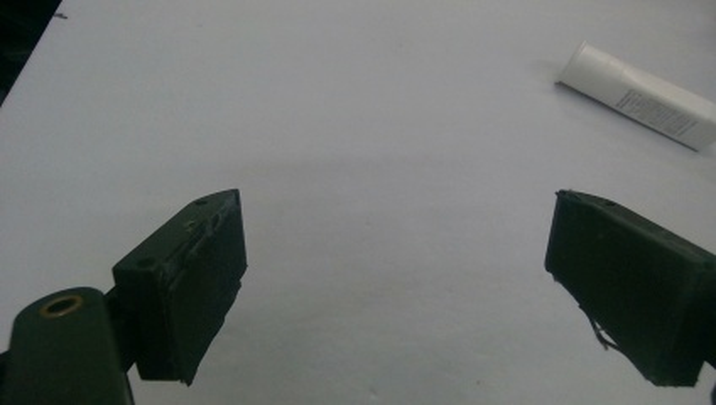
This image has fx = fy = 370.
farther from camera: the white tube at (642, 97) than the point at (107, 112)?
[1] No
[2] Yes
2

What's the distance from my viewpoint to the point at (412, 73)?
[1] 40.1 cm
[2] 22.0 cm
2

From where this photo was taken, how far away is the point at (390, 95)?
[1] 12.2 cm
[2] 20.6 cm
2

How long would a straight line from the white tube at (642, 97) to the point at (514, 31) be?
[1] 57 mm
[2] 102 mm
2

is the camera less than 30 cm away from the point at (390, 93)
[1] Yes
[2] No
1

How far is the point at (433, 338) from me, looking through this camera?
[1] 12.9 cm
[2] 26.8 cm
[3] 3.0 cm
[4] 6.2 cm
1

